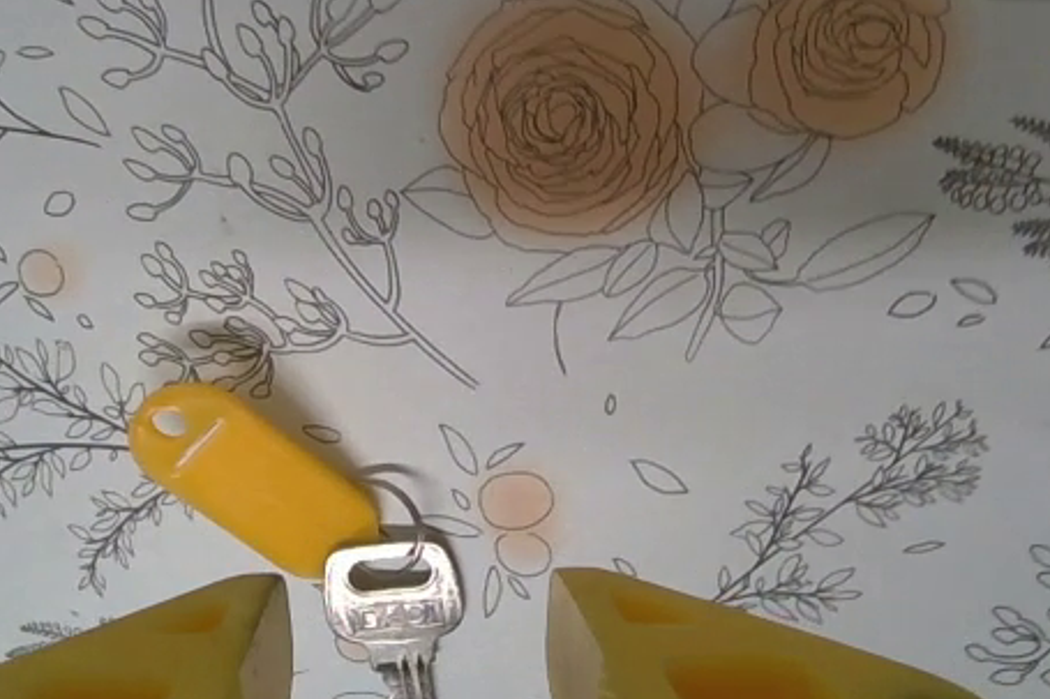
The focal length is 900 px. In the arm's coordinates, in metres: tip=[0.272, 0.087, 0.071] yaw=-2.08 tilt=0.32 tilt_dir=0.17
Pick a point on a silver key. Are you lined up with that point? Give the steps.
Silver key: pixel (400, 619)
Spot straight below the gripper: (488, 410)
Offset right in the picture ~ -0.015 m
Offset up in the picture ~ -0.041 m
Picture right, in the arm's axes = (cos(yaw), sin(yaw)) = (cos(-2.08), sin(-2.08)) = (-0.487, -0.873)
Picture up, in the arm's axes = (-sin(yaw), cos(yaw)) = (0.873, -0.487)
Move = offset right * picture right + offset up * picture up = -0.015 * (-0.487, -0.873) + (-0.041) * (0.873, -0.487) = (-0.028, 0.033) m
Target = tip + move = (0.272, 0.087) + (-0.028, 0.033) = (0.244, 0.120) m
Length of the move = sqrt((-0.028)**2 + 0.033**2) = 0.043 m
Lined up (within 0.02 m)? 0.043 >= 0.02, so no
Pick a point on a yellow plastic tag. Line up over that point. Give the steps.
Yellow plastic tag: pixel (238, 471)
Spot straight below the gripper: (488, 410)
Offset right in the picture ~ -0.041 m
Offset up in the picture ~ -0.010 m
Picture right, in the arm's axes = (cos(yaw), sin(yaw)) = (cos(-2.08), sin(-2.08)) = (-0.487, -0.873)
Picture up, in the arm's axes = (-sin(yaw), cos(yaw)) = (0.873, -0.487)
Move = offset right * picture right + offset up * picture up = -0.041 * (-0.487, -0.873) + (-0.010) * (0.873, -0.487) = (0.011, 0.041) m
Target = tip + move = (0.272, 0.087) + (0.011, 0.041) = (0.283, 0.128) m
Length of the move = sqrt(0.011**2 + 0.041**2) = 0.042 m
Lined up before the move (within 0.02 m)? 0.042 >= 0.02, so no
